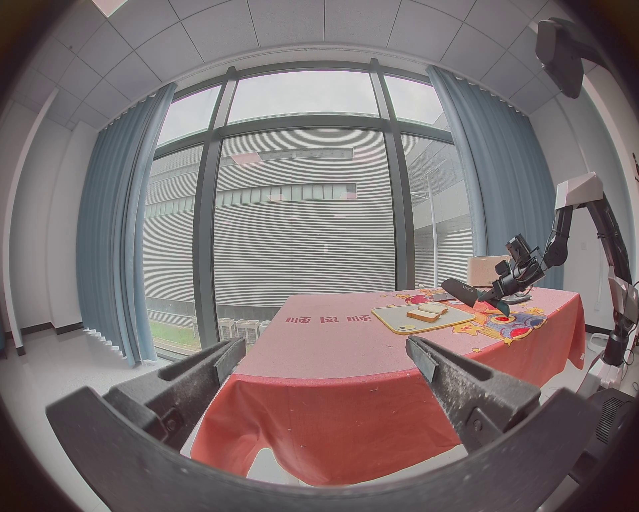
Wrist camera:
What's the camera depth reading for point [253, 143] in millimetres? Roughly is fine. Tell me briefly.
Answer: Roughly 1179 mm from the viewpoint.
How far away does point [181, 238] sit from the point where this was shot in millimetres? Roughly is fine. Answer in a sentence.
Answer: Its depth is about 1133 mm.
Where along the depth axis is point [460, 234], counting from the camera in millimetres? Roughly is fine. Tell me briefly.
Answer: 1154 mm.
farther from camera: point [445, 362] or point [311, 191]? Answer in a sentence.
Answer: I'd go with point [311, 191].
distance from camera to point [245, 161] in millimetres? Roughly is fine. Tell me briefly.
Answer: Estimated at 1181 mm.
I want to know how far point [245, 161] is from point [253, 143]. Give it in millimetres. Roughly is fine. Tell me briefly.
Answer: Close to 167 mm.
